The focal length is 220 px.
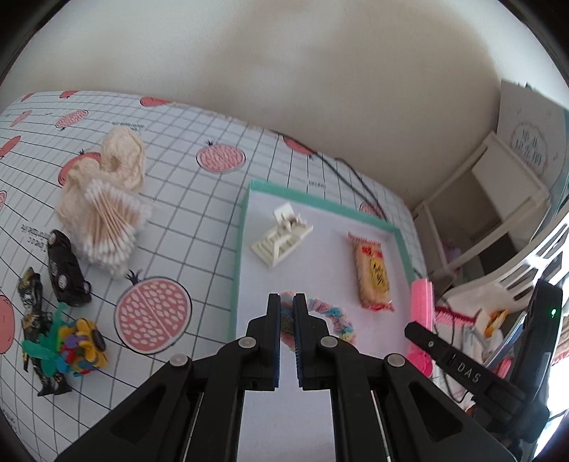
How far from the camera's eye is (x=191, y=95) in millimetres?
350

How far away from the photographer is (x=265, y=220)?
9.35 inches

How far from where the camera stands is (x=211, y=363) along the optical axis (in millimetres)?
71

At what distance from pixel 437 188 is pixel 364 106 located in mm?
284

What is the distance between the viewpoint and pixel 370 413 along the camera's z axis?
43 millimetres

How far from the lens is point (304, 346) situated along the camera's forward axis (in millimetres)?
80

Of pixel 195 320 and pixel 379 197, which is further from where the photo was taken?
pixel 379 197

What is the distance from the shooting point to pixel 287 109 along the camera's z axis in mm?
376

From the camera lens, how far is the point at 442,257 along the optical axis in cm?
36.7

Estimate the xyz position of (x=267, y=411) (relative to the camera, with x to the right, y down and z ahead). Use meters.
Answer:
(-0.013, 0.135, 0.139)

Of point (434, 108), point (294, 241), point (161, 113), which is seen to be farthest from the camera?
point (434, 108)

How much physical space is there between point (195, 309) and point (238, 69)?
41.3cm

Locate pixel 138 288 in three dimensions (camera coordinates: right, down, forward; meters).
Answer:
(-0.122, 0.037, 0.152)

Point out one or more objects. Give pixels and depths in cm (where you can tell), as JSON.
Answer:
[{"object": "toy car", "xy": [65, 268]}, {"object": "white clip", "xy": [280, 234], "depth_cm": 19.1}, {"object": "snack packet", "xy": [373, 277], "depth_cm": 22.3}, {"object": "table", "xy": [199, 220], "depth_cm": 20.9}]

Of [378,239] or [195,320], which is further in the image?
[378,239]

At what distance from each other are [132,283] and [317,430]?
0.206 m

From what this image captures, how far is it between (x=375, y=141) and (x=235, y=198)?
34.1cm

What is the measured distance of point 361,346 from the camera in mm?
202
